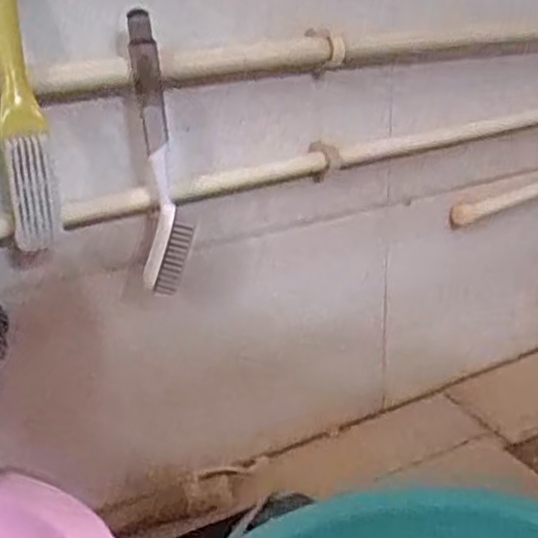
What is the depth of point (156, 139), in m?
0.598
